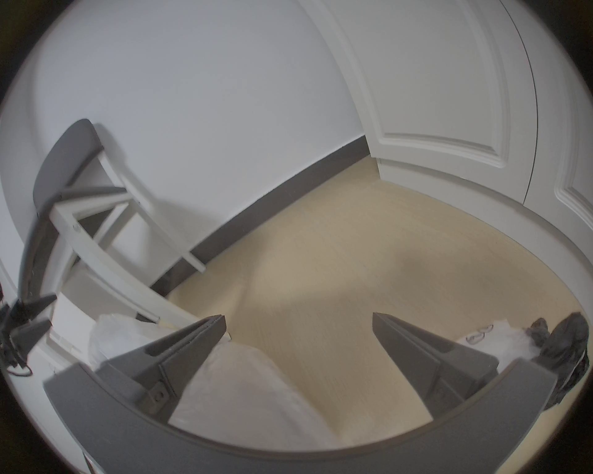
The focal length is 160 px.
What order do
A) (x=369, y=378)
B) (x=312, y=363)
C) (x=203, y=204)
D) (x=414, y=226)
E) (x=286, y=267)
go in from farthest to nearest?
(x=203, y=204), (x=286, y=267), (x=414, y=226), (x=312, y=363), (x=369, y=378)

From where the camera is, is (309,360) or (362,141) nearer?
(309,360)

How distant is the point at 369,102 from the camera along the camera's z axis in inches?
11.45

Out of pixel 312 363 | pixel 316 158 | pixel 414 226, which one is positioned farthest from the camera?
pixel 316 158

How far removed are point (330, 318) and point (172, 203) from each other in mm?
604

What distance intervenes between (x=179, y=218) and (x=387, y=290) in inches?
26.08

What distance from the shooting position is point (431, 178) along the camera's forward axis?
11.48 inches

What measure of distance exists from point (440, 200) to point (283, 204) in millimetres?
521

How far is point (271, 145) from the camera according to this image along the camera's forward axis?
507mm

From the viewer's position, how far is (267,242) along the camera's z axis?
0.527m

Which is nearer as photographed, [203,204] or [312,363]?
[312,363]

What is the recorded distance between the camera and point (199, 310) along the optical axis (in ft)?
1.429

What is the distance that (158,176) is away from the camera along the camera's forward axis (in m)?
0.413

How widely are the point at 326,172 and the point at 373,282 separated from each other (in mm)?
493

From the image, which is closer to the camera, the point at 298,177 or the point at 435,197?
the point at 435,197

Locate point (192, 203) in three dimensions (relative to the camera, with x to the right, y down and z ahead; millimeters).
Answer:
(-371, -123, 501)

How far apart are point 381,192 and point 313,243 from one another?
0.259 metres

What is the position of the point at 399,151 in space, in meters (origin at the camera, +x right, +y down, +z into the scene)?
(0.252, -0.211, 0.318)

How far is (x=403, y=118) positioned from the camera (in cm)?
24.9

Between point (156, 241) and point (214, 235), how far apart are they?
0.245 metres

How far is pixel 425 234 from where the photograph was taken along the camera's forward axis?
10.95 inches

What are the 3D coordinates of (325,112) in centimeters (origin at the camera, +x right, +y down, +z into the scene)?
(10.8, -47.1, 50.3)

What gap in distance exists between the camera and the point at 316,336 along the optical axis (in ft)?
0.828
